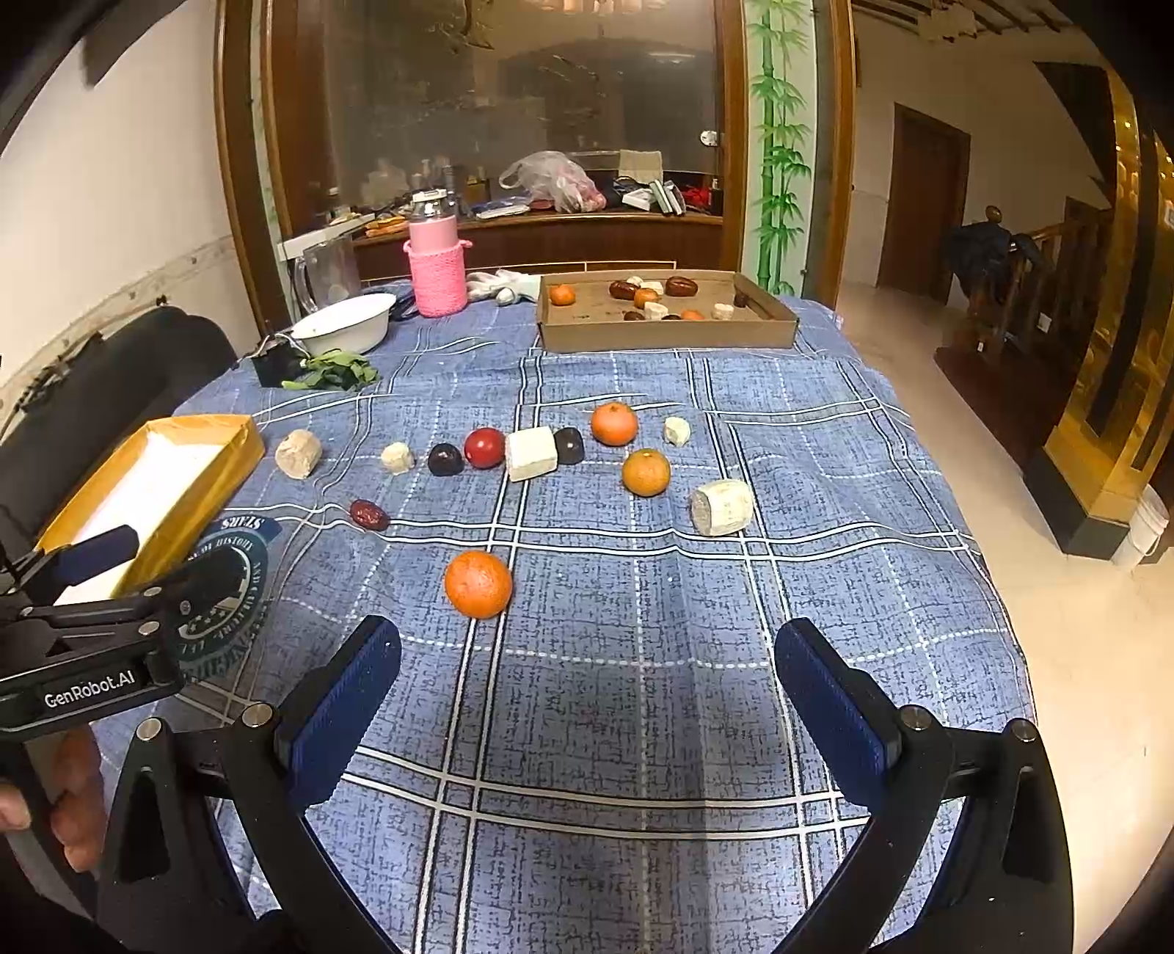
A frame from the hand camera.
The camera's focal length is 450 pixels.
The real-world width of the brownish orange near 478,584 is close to 3.5 cm.
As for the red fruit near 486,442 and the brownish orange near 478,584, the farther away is the red fruit.
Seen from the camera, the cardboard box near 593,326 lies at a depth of 45.0 cm.
